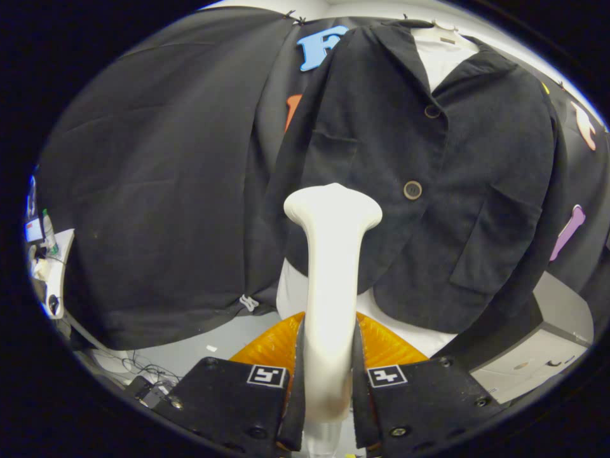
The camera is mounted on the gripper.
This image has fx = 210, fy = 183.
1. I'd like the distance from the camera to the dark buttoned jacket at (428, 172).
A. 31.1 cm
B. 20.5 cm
B
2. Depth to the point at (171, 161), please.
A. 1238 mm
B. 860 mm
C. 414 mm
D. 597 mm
D
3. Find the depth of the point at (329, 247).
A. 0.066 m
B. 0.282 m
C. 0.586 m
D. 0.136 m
D
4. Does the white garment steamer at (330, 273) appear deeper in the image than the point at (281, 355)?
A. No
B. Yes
B
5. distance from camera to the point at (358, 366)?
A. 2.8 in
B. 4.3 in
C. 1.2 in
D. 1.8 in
A
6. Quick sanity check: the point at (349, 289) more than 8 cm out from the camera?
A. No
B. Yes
B
